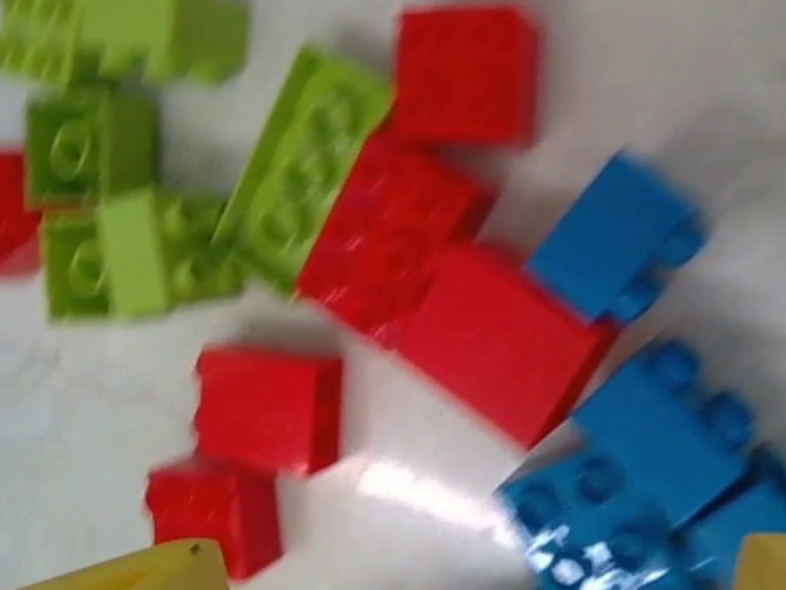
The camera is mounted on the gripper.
How far do I need to slide sideways to line up with the studded blue brick @ (628, 229)? No need to be exact.
right: 3 cm
Tell me the gap between the fingertips and the red lego @ (464, 57). No need to be exact.
13 cm
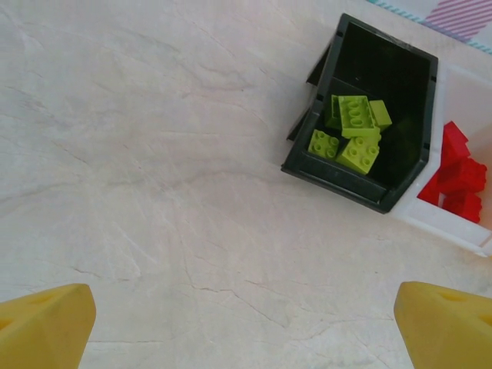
How far do I need to slide sideways to line up with the white bin @ (463, 95)? No need to be exact.
right: 26 cm
Tell me the gap between the fingertips and the black bin @ (364, 61). No need to be exact.
35 cm
